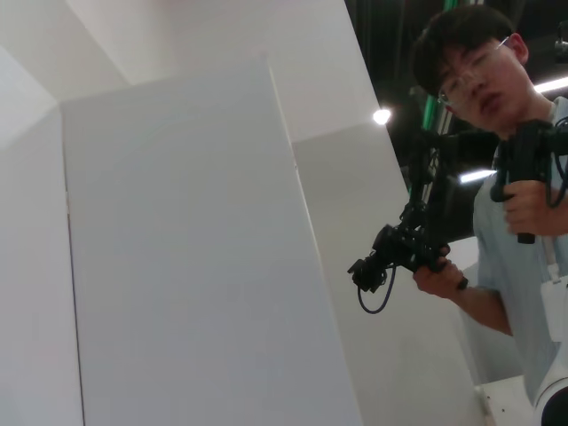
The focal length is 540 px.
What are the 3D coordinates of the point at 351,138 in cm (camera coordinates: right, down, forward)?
(28.4, -29.9, 208.0)

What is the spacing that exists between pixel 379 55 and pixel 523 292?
430.7 centimetres

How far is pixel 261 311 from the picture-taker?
2.719ft

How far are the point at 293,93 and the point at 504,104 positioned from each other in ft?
4.094

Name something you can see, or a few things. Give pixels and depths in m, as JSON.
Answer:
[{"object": "person", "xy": [499, 240], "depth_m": 1.119}]

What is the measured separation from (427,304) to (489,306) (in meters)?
0.655

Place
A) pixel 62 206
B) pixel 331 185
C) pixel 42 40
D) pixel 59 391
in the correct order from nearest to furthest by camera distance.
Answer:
1. pixel 59 391
2. pixel 62 206
3. pixel 42 40
4. pixel 331 185

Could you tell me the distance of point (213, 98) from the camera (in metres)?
0.983

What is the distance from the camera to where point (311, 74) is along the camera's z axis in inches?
86.98

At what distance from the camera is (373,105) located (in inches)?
83.48

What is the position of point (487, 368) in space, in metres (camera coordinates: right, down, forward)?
(0.845, 0.619, 2.202)

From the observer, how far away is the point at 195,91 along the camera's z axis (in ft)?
3.252

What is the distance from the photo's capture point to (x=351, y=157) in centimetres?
205.0

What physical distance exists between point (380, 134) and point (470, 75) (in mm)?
1058

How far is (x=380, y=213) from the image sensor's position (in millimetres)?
1948

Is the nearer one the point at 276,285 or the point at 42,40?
the point at 276,285

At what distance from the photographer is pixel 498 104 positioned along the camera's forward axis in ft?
3.378
